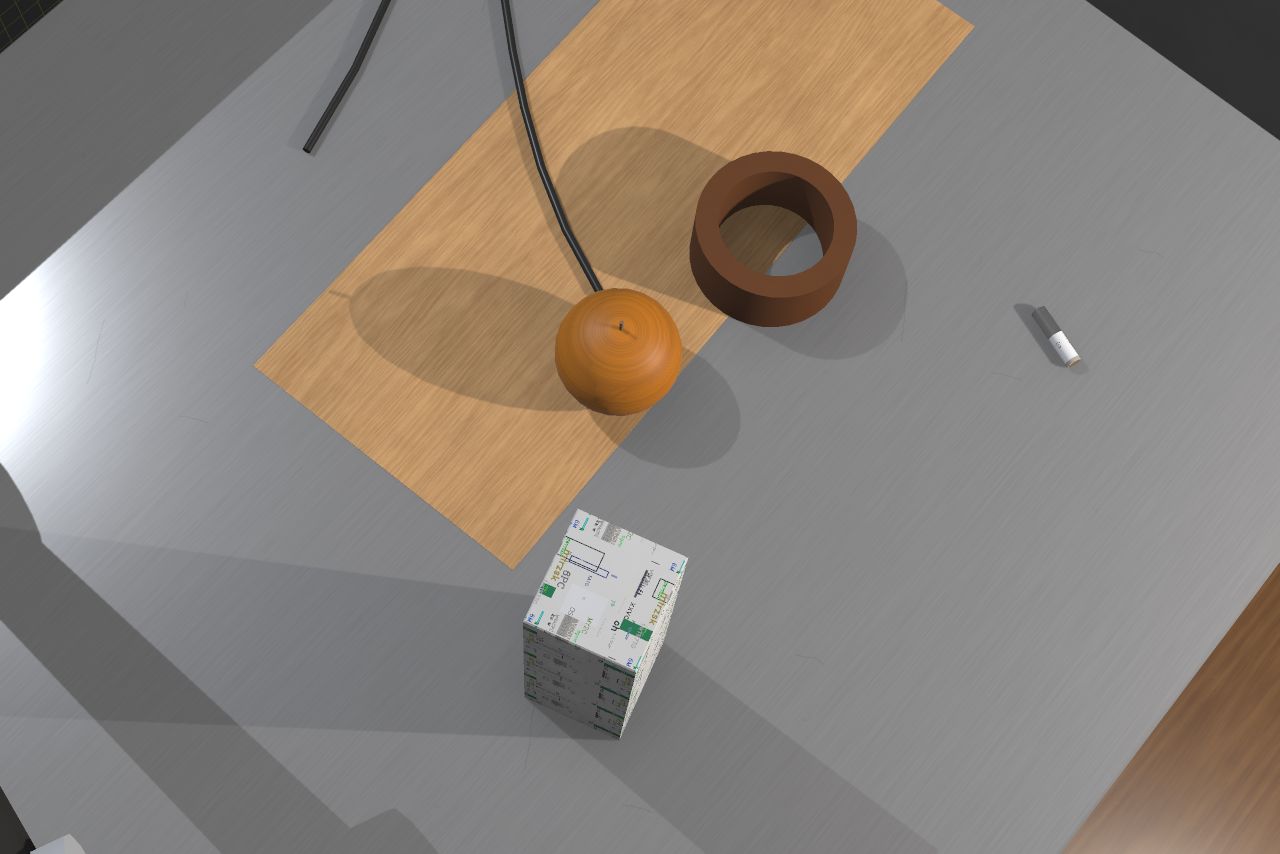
What's the depth to the box at (599, 623)? In millimeters, please. Reply in plain English.
The box at (599, 623) lies at roughly 930 mm from the camera.
am i right that the battery at (1056, 336) is further from camera than point (562, 634)
Yep
Find the depth of point (639, 682). In millimeters, please. Reply in plain English.
Looking through the camera, point (639, 682) is about 1024 mm away.
